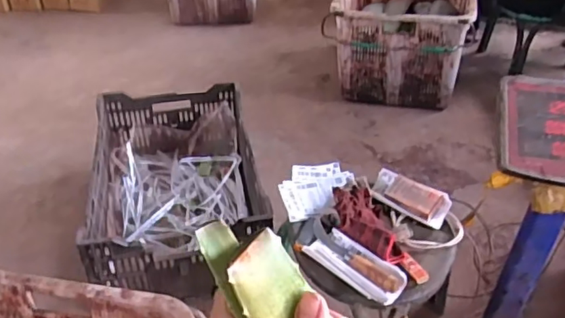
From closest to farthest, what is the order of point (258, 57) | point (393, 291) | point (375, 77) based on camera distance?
1. point (393, 291)
2. point (375, 77)
3. point (258, 57)

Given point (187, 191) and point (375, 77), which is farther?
point (375, 77)

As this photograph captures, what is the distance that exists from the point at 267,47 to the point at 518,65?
42.99 inches

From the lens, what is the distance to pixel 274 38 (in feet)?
8.46

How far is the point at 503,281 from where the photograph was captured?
37.87 inches

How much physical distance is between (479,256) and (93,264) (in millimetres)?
928

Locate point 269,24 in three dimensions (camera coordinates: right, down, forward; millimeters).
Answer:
(-61, -663, 2658)

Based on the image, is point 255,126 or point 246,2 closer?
point 255,126

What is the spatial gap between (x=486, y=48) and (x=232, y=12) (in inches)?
47.43

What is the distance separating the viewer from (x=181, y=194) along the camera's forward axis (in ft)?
4.89

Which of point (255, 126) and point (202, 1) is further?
point (202, 1)

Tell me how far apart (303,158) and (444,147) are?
49.2 centimetres

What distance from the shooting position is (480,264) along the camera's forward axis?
134.5 cm

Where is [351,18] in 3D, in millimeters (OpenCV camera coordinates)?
(236, -483, 1862)

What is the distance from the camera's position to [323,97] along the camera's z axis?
2.15 metres

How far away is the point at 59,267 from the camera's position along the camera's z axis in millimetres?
1365

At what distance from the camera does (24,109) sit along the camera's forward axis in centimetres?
206.6

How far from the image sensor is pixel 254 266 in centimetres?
29.2

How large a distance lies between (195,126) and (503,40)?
155.1 centimetres

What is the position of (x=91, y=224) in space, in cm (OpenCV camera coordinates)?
(-42.3, 14.5, 120.2)

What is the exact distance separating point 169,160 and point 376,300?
3.190 feet

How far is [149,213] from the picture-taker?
4.703 feet

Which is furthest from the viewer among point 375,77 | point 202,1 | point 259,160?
point 202,1
